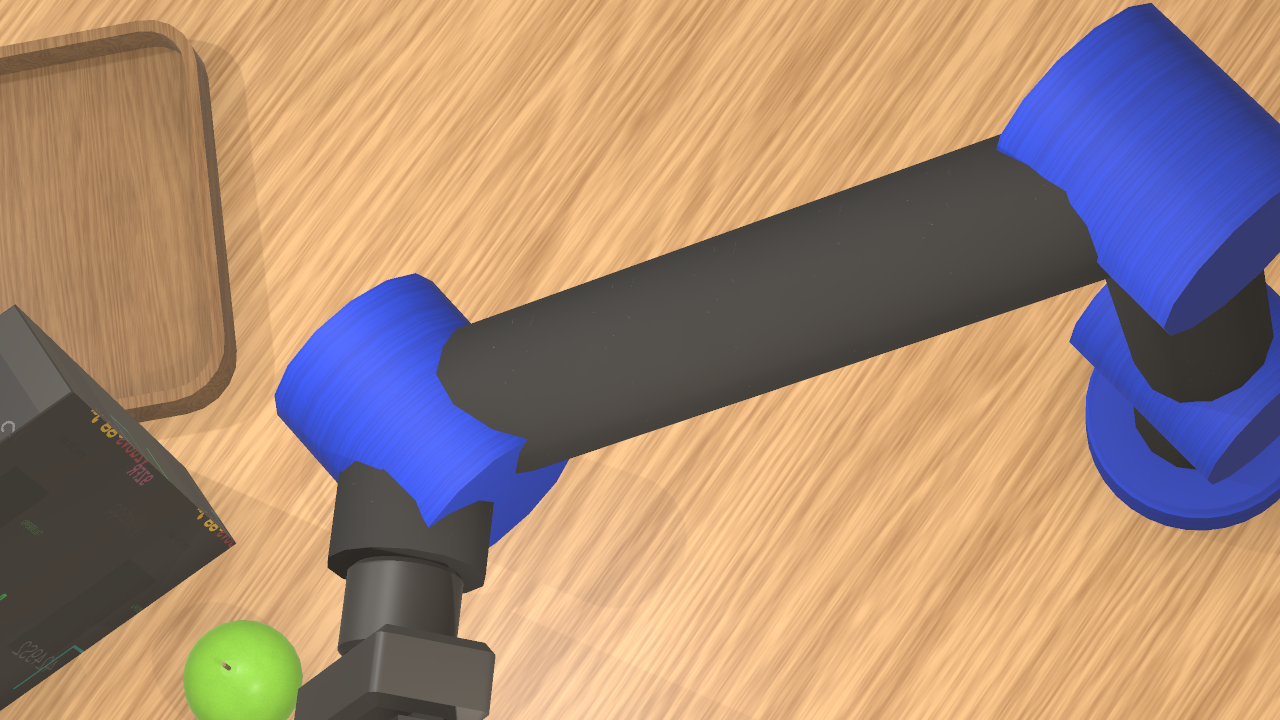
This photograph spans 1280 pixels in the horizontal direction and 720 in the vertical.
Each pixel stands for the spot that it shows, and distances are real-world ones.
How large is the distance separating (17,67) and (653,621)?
520 millimetres

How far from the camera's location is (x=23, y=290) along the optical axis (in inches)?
74.19

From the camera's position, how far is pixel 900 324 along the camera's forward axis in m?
1.34

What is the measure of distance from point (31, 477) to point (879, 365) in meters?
0.49

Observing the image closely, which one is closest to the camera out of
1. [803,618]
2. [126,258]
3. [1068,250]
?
[1068,250]

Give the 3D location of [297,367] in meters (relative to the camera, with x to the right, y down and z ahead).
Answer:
(-0.153, 0.003, 1.425)

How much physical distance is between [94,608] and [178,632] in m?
0.06

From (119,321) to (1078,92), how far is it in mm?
762

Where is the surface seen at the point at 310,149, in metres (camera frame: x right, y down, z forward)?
(-0.195, -0.124, 1.889)

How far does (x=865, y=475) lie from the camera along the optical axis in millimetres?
1782

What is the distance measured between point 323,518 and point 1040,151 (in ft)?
2.13

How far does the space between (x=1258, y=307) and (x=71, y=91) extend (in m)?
0.78

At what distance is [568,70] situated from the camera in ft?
6.17

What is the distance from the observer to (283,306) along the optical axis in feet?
6.11

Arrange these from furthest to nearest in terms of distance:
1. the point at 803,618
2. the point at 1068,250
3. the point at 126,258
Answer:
the point at 126,258 > the point at 803,618 > the point at 1068,250

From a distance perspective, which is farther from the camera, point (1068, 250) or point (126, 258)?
point (126, 258)

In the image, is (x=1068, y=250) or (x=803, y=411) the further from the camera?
(x=803, y=411)

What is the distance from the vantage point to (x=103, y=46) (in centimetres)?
191.0

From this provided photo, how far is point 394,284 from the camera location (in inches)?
56.47

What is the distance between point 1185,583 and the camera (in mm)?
1739

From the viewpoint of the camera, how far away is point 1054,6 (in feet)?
6.07

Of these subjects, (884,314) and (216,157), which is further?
(216,157)

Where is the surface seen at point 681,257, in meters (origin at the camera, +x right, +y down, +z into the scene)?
(0.018, -0.044, 1.379)
